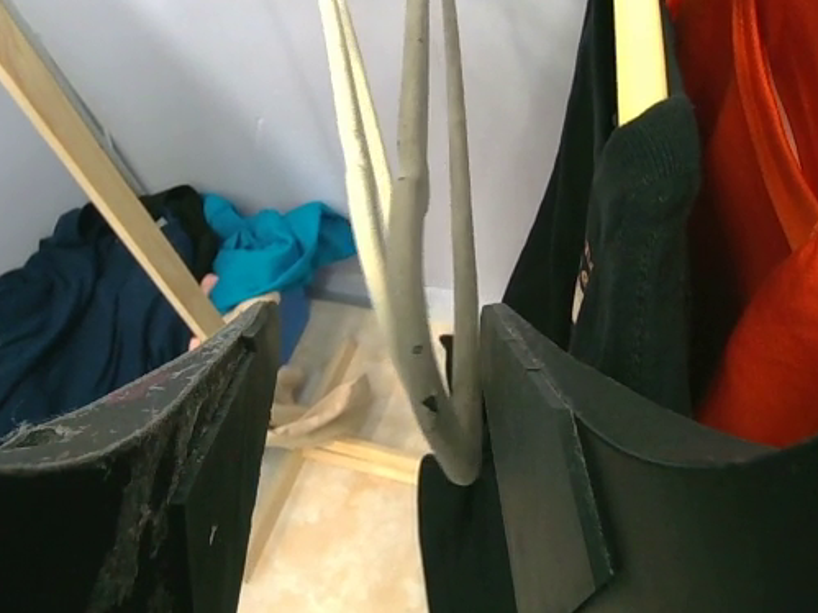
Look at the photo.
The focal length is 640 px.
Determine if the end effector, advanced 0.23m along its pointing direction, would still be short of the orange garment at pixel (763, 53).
no
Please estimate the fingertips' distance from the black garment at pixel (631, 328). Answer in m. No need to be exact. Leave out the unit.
0.06
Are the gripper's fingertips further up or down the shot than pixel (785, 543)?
up
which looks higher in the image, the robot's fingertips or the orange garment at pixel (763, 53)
the orange garment at pixel (763, 53)
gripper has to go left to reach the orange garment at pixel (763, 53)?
no
